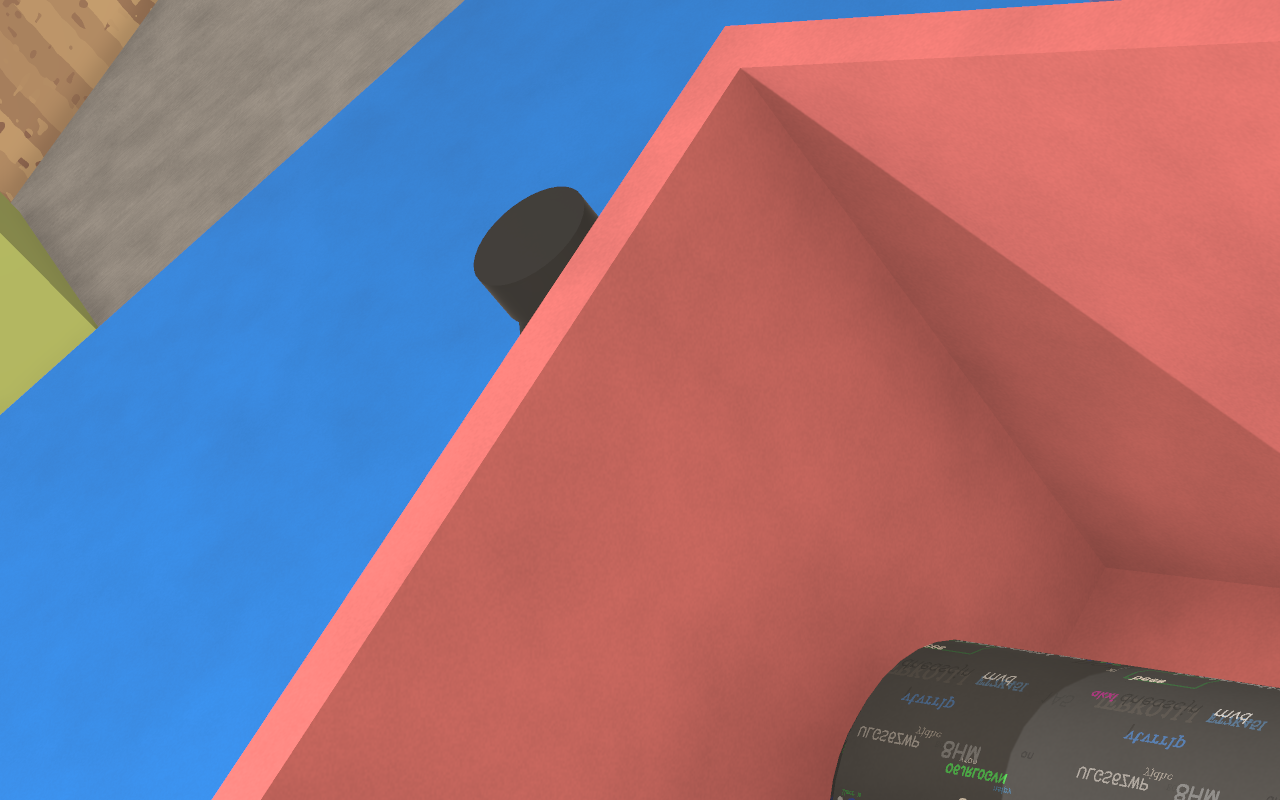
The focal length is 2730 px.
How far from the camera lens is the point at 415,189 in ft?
3.14

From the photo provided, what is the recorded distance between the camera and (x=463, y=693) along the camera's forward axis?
1.663 ft

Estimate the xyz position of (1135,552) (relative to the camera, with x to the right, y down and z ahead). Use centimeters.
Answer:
(11.4, 3.5, 62.8)

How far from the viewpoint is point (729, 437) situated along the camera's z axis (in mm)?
552

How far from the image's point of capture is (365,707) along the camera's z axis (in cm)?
49.1

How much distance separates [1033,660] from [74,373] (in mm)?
546

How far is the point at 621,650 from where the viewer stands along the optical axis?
0.53m

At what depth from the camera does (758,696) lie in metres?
0.56

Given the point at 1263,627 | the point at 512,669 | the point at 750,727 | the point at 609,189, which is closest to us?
the point at 512,669

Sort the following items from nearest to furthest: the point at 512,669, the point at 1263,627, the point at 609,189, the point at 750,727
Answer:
1. the point at 512,669
2. the point at 750,727
3. the point at 1263,627
4. the point at 609,189

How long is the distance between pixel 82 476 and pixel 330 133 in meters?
0.16

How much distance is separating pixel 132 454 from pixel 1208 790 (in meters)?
0.53

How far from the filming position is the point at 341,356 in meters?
0.91

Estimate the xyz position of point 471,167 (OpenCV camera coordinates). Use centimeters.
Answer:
(-5.8, -8.0, 94.4)

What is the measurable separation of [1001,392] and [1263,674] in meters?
0.08

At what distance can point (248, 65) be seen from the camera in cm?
332.1

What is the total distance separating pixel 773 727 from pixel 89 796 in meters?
0.32

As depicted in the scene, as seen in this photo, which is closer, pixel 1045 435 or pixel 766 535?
pixel 766 535

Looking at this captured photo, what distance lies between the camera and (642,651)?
53.8 centimetres

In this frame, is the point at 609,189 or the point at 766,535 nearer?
the point at 766,535

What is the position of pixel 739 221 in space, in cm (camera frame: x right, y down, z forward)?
(2.0, -3.6, 55.1)

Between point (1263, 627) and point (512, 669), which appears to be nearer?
point (512, 669)

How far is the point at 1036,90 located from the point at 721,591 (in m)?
0.12
